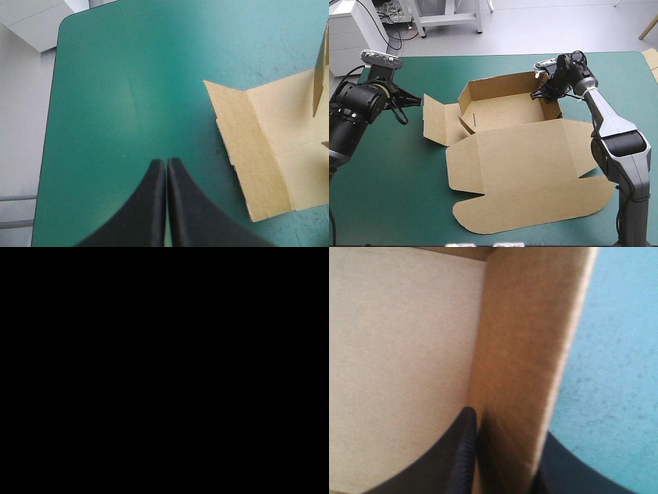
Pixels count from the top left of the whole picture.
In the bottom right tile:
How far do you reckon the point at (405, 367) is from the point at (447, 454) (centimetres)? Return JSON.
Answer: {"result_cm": 11.0}
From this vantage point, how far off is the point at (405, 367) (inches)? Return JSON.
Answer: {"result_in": 6.9}
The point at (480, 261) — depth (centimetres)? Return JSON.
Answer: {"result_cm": 16.7}
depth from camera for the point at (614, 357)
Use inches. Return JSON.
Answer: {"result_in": 6.8}
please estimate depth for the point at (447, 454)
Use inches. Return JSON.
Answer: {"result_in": 3.1}
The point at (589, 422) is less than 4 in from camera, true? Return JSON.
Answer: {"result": false}
